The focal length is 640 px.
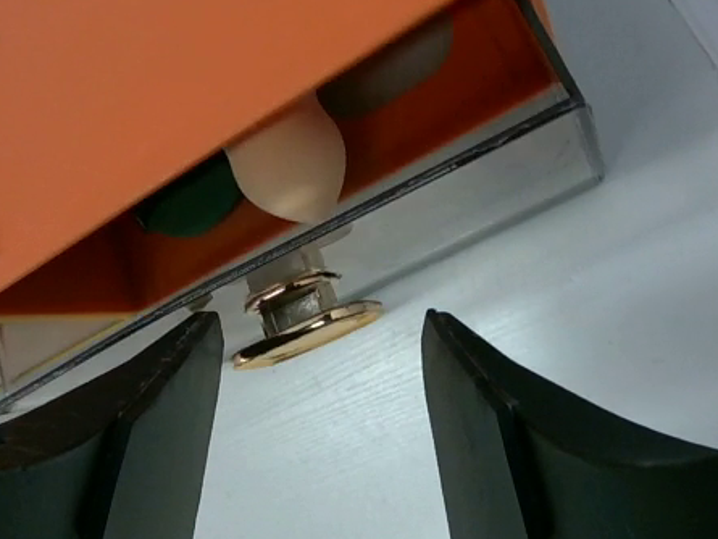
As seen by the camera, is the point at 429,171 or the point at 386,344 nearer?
the point at 429,171

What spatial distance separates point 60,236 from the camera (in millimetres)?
148

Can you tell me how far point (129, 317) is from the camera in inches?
8.80

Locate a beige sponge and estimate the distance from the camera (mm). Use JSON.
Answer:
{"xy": [286, 165], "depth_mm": 169}

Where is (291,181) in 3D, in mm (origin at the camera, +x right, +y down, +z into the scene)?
(-18, -24, 171)

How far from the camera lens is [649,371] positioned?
0.308 meters

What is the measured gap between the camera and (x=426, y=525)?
1.137ft

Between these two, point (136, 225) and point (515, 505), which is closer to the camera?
point (515, 505)

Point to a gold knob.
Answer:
(305, 315)

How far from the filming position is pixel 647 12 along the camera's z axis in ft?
1.029

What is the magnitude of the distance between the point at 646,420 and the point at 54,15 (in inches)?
11.56

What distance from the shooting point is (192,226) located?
0.667 feet

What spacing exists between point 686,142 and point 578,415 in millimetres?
264

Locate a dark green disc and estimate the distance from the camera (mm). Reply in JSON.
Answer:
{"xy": [189, 199], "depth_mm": 198}

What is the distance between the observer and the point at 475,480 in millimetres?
100

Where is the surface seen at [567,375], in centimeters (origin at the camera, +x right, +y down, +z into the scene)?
(10.2, 5.2, 32.2)

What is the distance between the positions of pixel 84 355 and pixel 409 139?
156 millimetres

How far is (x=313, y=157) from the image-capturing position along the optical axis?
17.2 cm

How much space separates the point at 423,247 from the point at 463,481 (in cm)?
20.3

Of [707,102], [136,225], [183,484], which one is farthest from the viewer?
[707,102]
